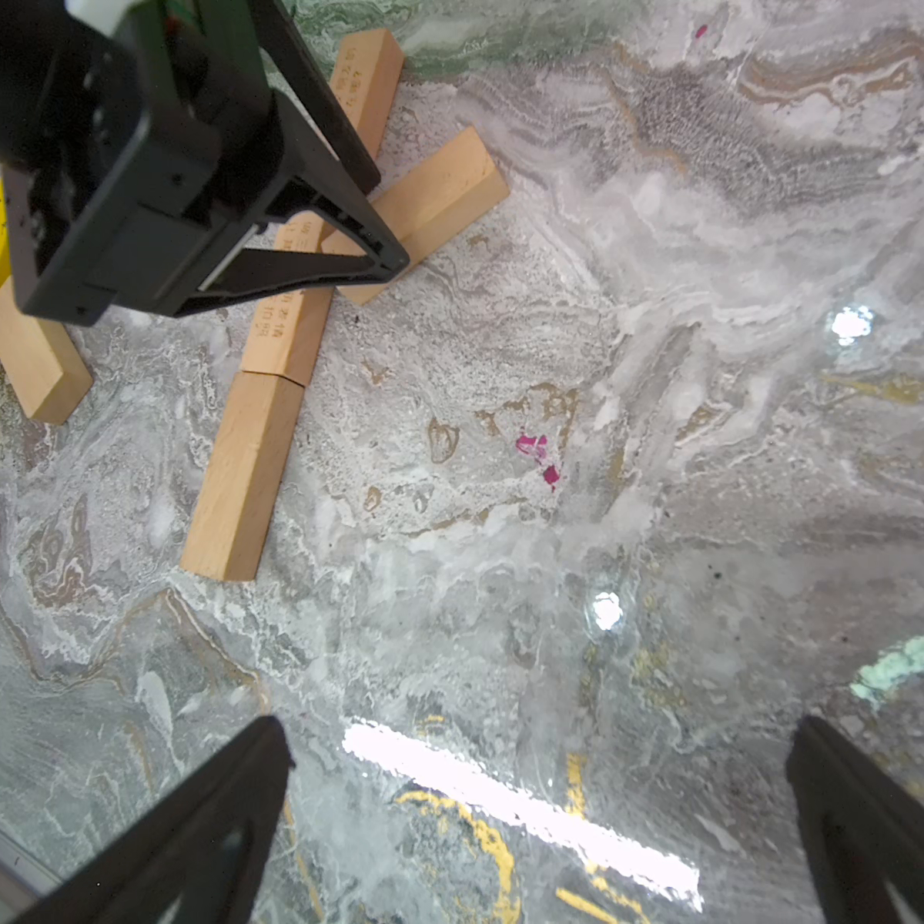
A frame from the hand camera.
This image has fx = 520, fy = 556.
- Please estimate the fingertips' distance from the wooden slant at pixel (282, 344). Reply in plain English.
- 175mm.
- how far to strafe and how far to raise or lower to aim at the slanted wood block at pixel (256, 431)
Reply in plain English.
- About 108mm to the left and 5mm up.
- How deep is the slanted wood block at pixel (256, 431) relative to the fingertips, in the gripper's pointing direction? Reply in plain English.
- It's 120mm.
